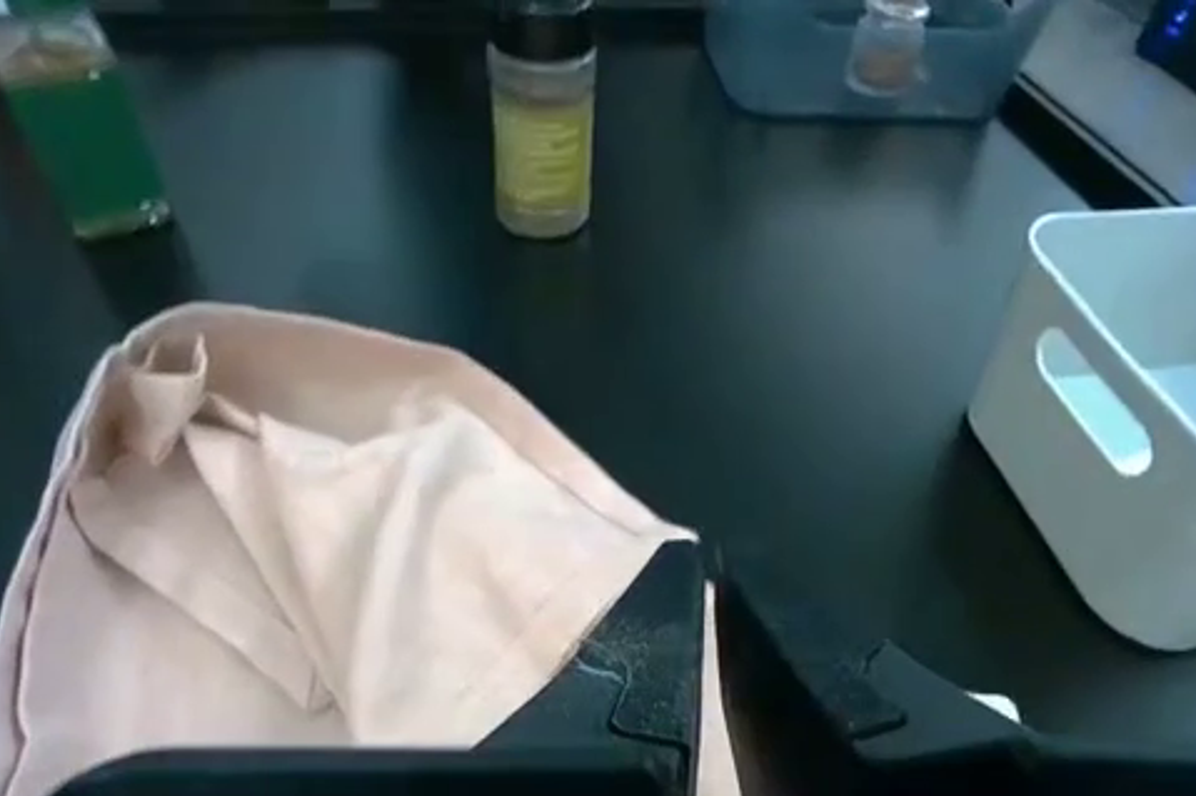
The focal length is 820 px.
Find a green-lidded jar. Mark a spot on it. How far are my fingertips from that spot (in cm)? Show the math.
Where the fingertips would meet: at (724, 579), depth ≈ 10.9 cm
Green-lidded jar: at (41, 38), depth ≈ 30.3 cm
Forward = object depth - fingertip depth = 30.3 - 10.9 = 19.4 cm
Right of the fingertips ≈ -23.8 cm
Down from the fingertips ≈ -17.0 cm
Distance = sqrt(forward^2 + right^2 + down^2) = sqrt(19.4^2 + (-23.8)^2 + (-17.0)^2) = 35.1 cm
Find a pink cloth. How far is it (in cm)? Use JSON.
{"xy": [335, 550], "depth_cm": 22.8}
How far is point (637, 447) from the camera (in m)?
0.30
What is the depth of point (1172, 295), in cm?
32.7
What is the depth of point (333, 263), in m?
0.36
